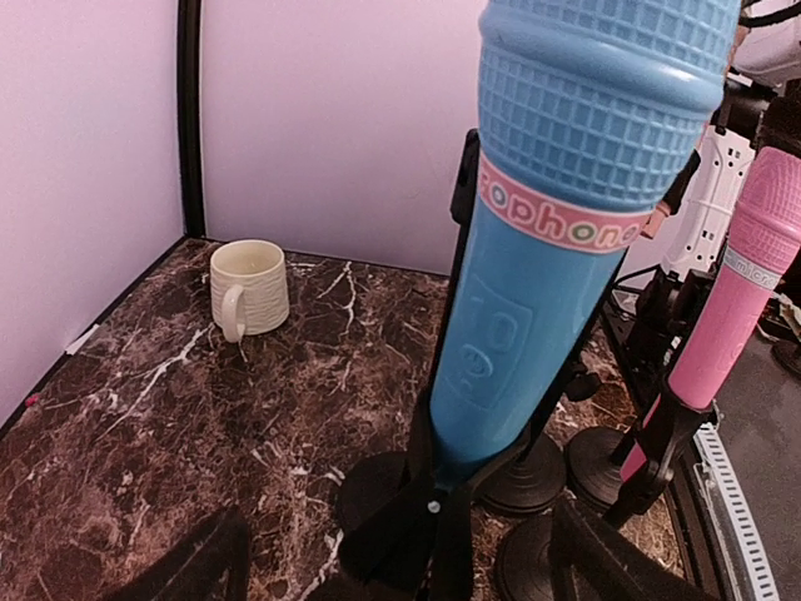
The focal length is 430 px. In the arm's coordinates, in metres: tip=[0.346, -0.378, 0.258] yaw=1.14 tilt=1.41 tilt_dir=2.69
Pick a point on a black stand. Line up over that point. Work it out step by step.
Black stand: pixel (432, 526)
Going straight down, the gripper lands: below the picture
Offset right in the picture ≈ 0.013 m
Offset up in the picture ≈ 0.015 m
Picture right, in the arm's axes = (cos(yaw), sin(yaw)) = (cos(1.14), sin(1.14)) = (0.418, 0.909)
Picture up, in the arm's axes = (-sin(yaw), cos(yaw)) = (-0.909, 0.418)
Move = offset right × picture right + offset up × picture up = 0.013 × (0.418, 0.909) + 0.015 × (-0.909, 0.418) = (-0.008, 0.018) m
Goal = tip + move = (0.346, -0.378) + (-0.008, 0.018) = (0.338, -0.360) m
Length of the move = √((-0.008)² + 0.018²) = 0.01970 m
Lined up to begin with (within 0.02 m)? 0.01970 < 0.02, so yes
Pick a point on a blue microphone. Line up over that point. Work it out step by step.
Blue microphone: pixel (551, 238)
Going straight down, the gripper lands: below the picture
Offset right in the picture ≈ 0.023 m
Offset up in the picture ≈ 0.026 m
Picture right, in the arm's axes = (cos(yaw), sin(yaw)) = (cos(1.14), sin(1.14)) = (0.418, 0.909)
Picture up, in the arm's axes = (-sin(yaw), cos(yaw)) = (-0.909, 0.418)
Move = offset right × picture right + offset up × picture up = 0.023 × (0.418, 0.909) + 0.026 × (-0.909, 0.418) = (-0.014, 0.032) m
Goal = tip + move = (0.346, -0.378) + (-0.014, 0.032) = (0.332, -0.346) m
Length of the move = √((-0.014)² + 0.032²) = 0.035 m
Lined up to begin with (within 0.02 m)? 0.035 ≥ 0.02, so no
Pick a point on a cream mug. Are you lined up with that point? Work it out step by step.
Cream mug: pixel (248, 288)
Going straight down, the gripper lands: below the picture
Offset right in the picture ≈ -0.148 m
Offset up in the picture ≈ 0.355 m
Picture right, in the arm's axes = (cos(yaw), sin(yaw)) = (cos(1.14), sin(1.14)) = (0.418, 0.909)
Picture up, in the arm's axes = (-sin(yaw), cos(yaw)) = (-0.909, 0.418)
Move = offset right × picture right + offset up × picture up = -0.148 × (0.418, 0.909) + 0.355 × (-0.909, 0.418) = (-0.385, 0.014) m
Goal = tip + move = (0.346, -0.378) + (-0.385, 0.014) = (-0.039, -0.364) m
Length of the move = √((-0.385)² + 0.014²) = 0.385 m
Lined up (within 0.02 m)? 0.385 ≥ 0.02, so no
